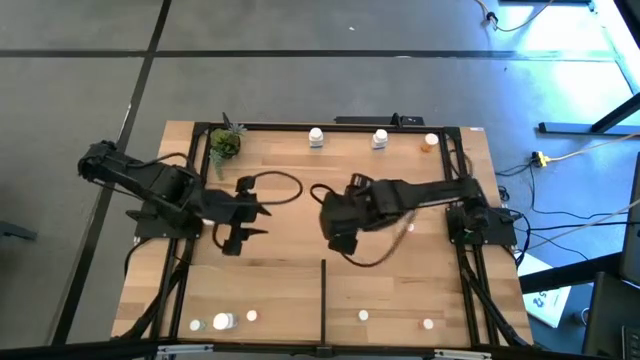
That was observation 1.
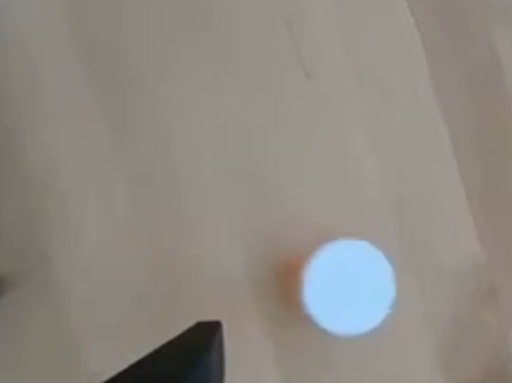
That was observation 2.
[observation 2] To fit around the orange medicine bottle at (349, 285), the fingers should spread 1.8 inches.
